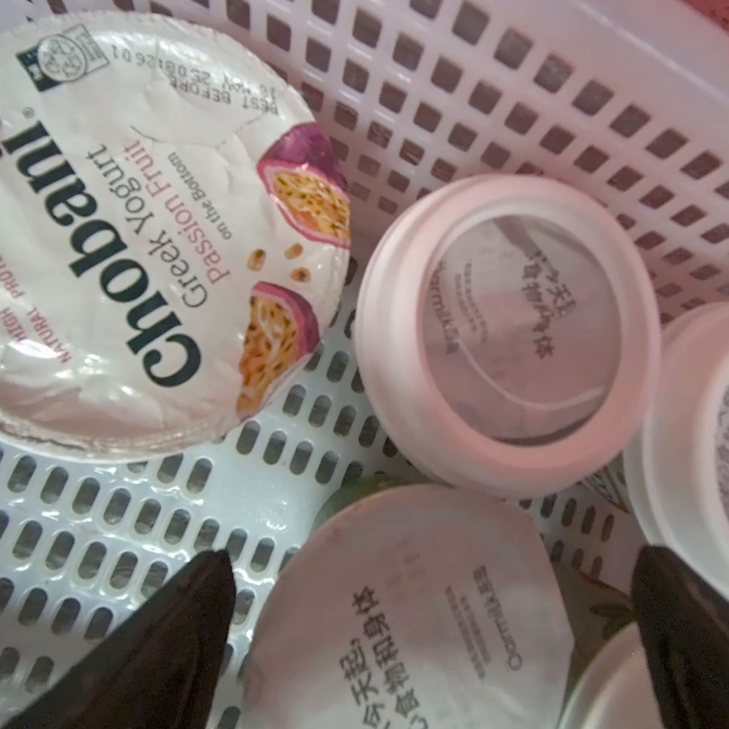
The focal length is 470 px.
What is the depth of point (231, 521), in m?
0.15
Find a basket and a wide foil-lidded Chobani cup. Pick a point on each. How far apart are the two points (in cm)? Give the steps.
Basket: pixel (474, 46), depth ≈ 10.4 cm
Wide foil-lidded Chobani cup: pixel (109, 236), depth ≈ 10.5 cm
Offset in the image plane ≈ 9.1 cm
Depth offset = 10.5 − 10.4 = 0.1 cm
Total distance = √(offset in the image plane² + depth offset²) = √(9.1² + 0.1²) = 9.1 cm
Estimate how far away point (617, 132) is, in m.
0.11
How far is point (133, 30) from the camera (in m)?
0.11
